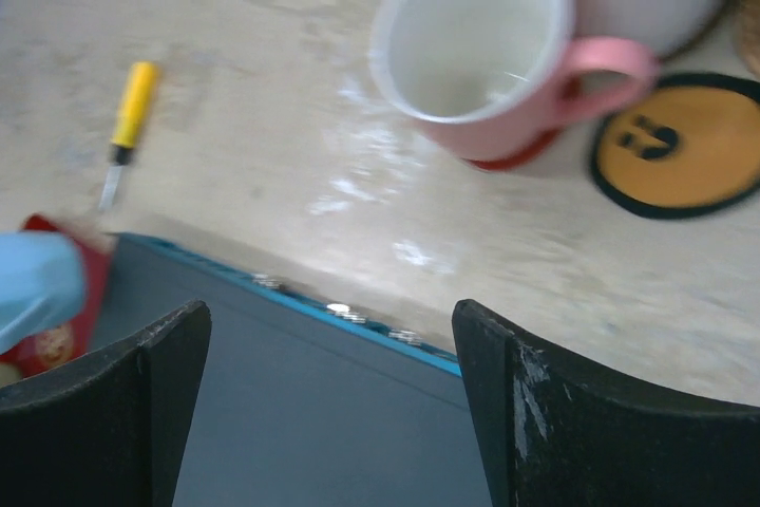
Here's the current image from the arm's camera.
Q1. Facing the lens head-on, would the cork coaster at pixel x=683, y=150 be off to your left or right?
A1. left

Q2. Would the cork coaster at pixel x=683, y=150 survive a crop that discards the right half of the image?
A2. no

